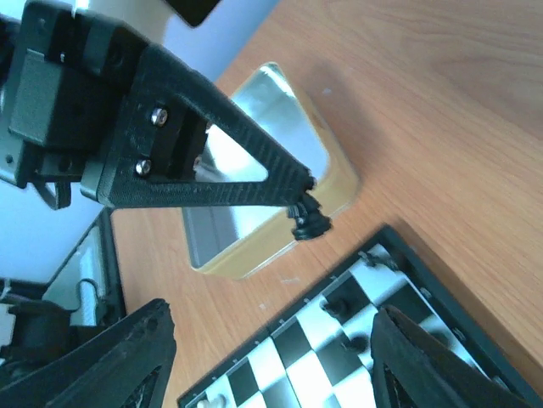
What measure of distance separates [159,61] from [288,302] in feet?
0.823

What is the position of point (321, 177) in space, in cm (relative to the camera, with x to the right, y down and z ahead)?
(4.1, -2.0, 27.0)

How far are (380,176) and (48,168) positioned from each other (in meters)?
0.254

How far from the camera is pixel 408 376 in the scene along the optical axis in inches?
2.76

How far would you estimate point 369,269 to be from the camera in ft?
0.854

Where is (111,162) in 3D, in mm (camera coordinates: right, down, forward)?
(-61, -15, 127)

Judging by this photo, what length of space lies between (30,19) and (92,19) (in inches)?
0.71

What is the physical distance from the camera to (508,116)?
0.247 metres

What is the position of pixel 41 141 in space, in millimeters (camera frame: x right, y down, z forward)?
(-76, -20, 109)

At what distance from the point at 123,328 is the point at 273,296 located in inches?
10.66

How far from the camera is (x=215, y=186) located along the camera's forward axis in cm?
13.4

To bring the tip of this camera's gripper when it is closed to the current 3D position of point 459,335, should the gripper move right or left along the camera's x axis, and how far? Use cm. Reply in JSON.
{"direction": "right", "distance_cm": 11.8}

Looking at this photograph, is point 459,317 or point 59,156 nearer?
point 59,156

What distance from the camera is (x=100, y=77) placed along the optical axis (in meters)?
0.113

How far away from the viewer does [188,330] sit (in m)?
0.393

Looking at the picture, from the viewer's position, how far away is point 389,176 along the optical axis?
0.294 metres

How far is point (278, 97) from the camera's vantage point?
1.361 feet

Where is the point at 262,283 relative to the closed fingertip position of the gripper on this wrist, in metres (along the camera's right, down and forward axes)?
(-0.010, 0.051, 0.249)

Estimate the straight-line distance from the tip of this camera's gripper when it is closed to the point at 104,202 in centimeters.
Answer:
8.4

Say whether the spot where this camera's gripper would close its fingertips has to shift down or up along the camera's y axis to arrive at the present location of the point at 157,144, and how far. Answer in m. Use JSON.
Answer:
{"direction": "up", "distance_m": 0.056}

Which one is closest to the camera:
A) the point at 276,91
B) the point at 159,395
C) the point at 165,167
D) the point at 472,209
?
the point at 159,395

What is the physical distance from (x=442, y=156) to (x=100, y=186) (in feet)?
0.824

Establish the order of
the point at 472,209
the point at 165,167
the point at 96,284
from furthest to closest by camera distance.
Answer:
the point at 96,284 > the point at 472,209 > the point at 165,167

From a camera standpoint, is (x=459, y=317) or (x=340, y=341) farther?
(x=340, y=341)

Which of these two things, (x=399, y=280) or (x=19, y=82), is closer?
(x=19, y=82)

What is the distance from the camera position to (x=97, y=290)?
0.571 metres

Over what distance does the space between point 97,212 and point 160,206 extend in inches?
25.52
